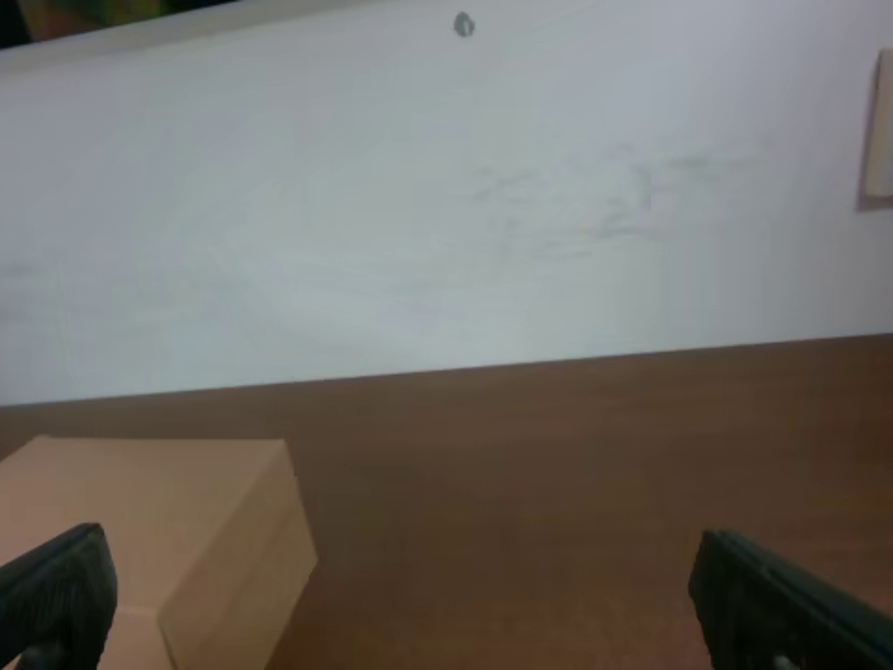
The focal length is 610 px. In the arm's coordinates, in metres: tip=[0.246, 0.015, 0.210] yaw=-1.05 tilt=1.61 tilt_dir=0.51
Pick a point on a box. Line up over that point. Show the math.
Box: pixel (192, 501)
Going straight down, the gripper lands: below the image
Offset right in the image ~ -0.140 m
Offset up in the image ~ 0.196 m
Image right, in the arm's axes = (cos(yaw), sin(yaw)) = (cos(-1.05), sin(-1.05)) = (0.498, -0.867)
Image up, in the arm's axes = (-sin(yaw), cos(yaw)) = (0.867, 0.498)
Move = offset right * image right + offset up * image up = -0.140 * (0.498, -0.867) + 0.196 * (0.867, 0.498) = (0.100, 0.219) m
Target = tip + move = (0.246, 0.015) + (0.100, 0.219) = (0.346, 0.234) m
Length of the move = sqrt(0.100**2 + 0.219**2) = 0.241 m
Lined up to begin with (within 0.02 m)? 0.241 >= 0.02, so no
